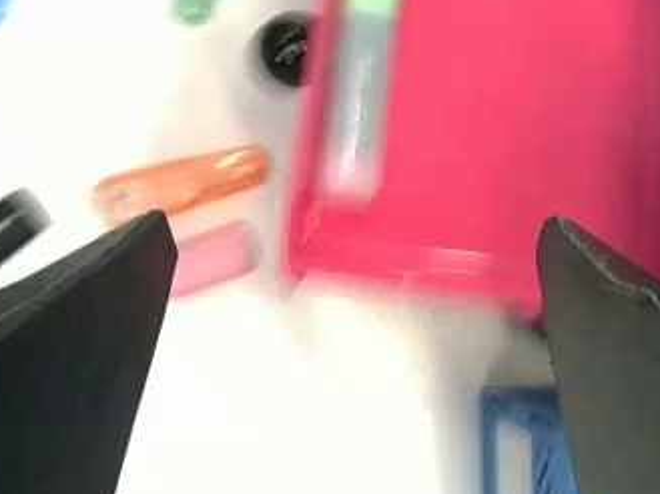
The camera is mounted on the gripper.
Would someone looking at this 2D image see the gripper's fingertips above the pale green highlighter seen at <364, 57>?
No.
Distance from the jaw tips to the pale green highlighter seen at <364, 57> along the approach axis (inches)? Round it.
6 in.
